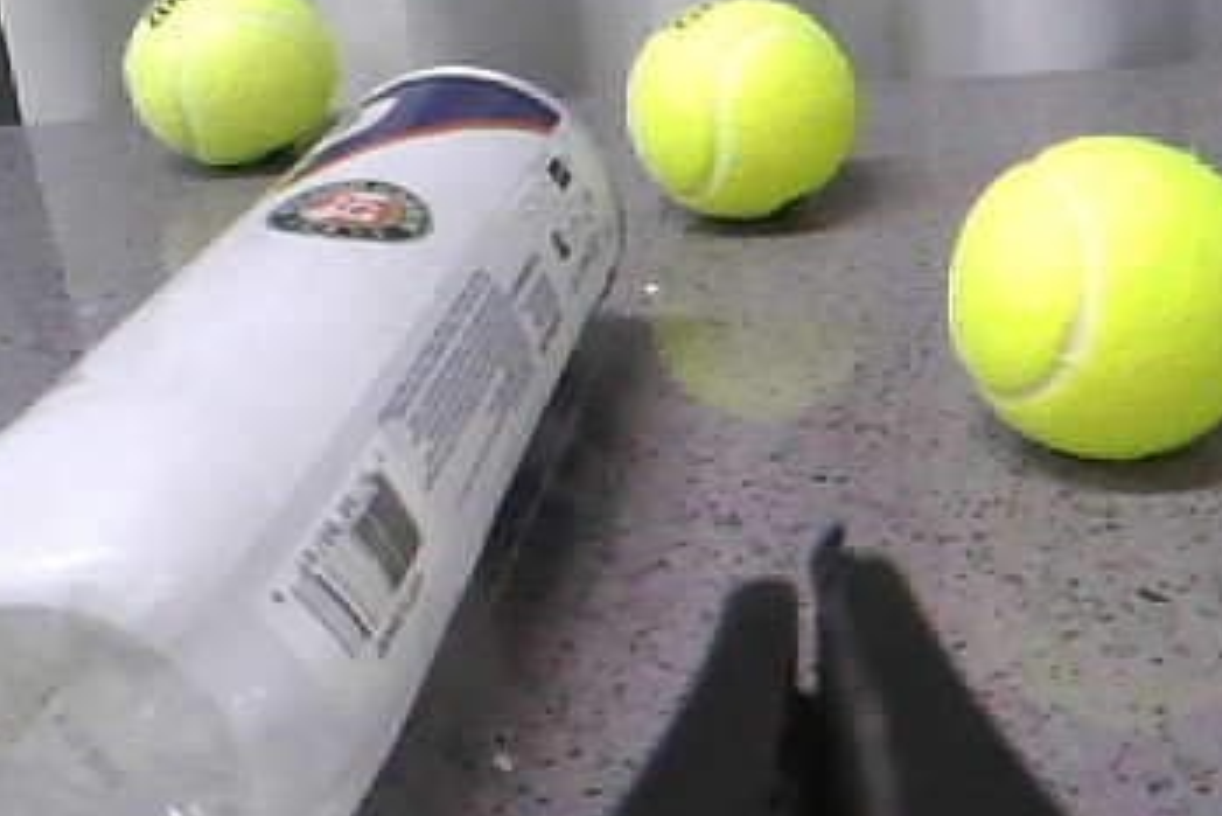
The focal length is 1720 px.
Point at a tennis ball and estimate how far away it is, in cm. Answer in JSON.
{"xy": [1115, 281], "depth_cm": 33.3}
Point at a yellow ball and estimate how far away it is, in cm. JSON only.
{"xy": [232, 57], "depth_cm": 58.3}
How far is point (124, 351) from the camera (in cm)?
27.5
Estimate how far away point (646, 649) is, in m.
0.309
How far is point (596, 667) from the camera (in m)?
0.304
